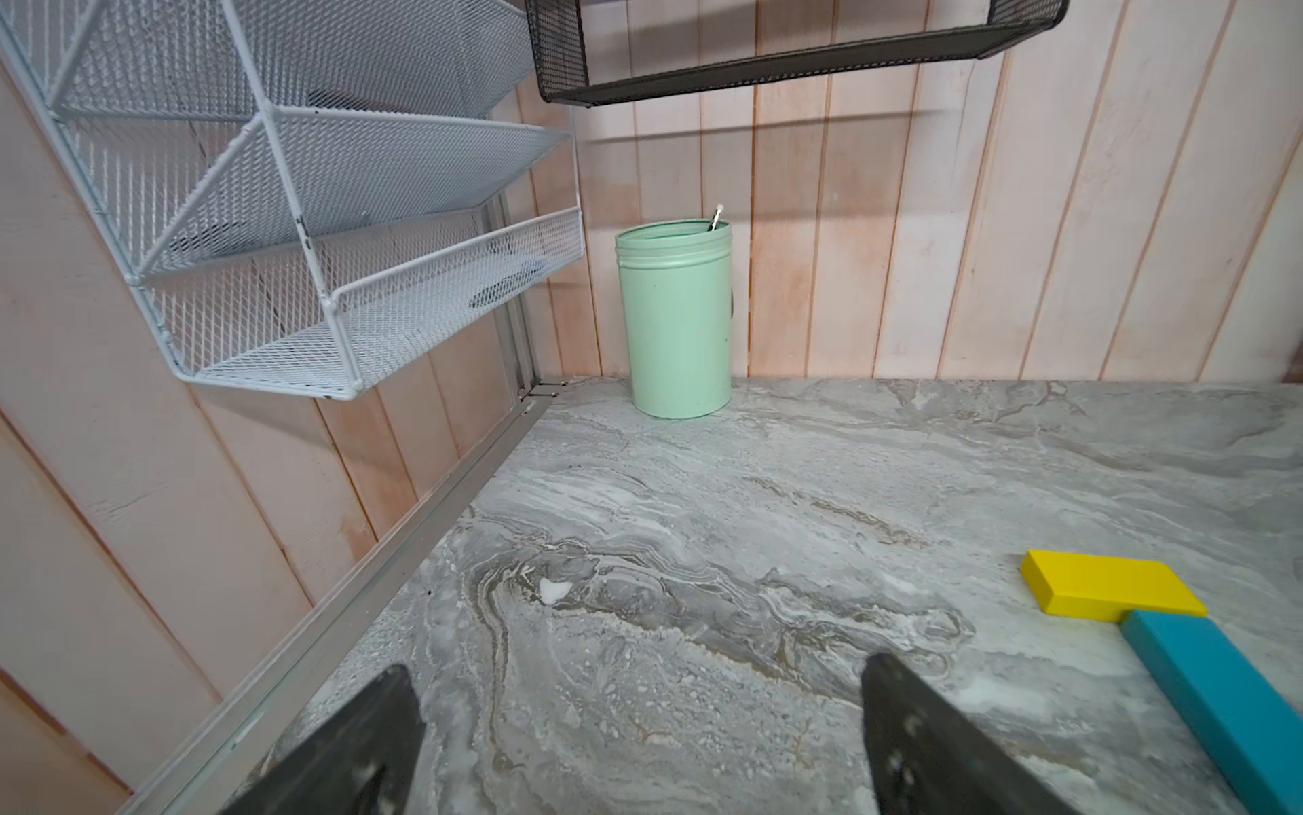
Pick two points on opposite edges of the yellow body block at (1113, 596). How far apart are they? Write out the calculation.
True size ~ 3.3 cm
Opposite edges: (1111, 621), (1117, 558)
Apparent size = sqrt((1117 - 1111)**2 + (621 - 558)**2) = 63 px
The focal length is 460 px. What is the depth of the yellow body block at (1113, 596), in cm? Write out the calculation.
Depth = focal length * true size / apparent size = 460 * 3.3 / 63 = 24.1 cm
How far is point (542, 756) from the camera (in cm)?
20.6
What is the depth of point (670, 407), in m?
0.447
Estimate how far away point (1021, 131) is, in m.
0.404
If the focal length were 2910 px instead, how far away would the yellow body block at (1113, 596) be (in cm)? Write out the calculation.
Depth = focal length * true size / apparent size = 2910 * 3.3 / 63 = 152.4 cm
